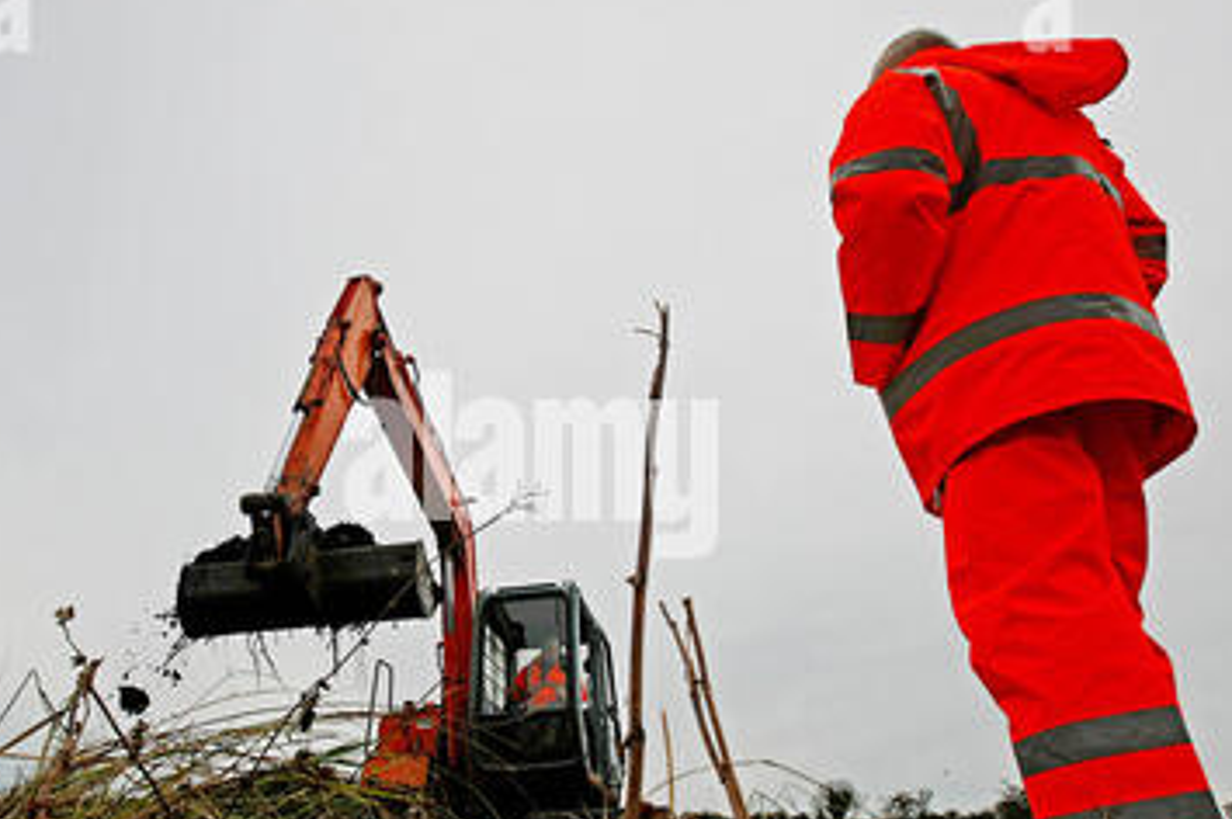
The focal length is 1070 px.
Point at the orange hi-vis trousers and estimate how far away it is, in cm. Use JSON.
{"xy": [1084, 661], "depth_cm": 165.9}
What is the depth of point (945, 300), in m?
2.08
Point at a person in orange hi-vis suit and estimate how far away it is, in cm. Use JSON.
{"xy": [1039, 435], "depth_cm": 184.5}
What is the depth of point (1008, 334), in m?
1.94
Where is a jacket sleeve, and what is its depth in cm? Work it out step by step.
Pixel: (890, 216)
Edges: (876, 386), (900, 74)
Span in the image = sqrt((900 - 876)**2 + (386 - 74)**2) = 313 px
True span ~ 58.7 cm
Depth = focal length * true span / span in the image = 1070 * 58.7 / 313 = 200.7 cm
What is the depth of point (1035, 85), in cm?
220.3
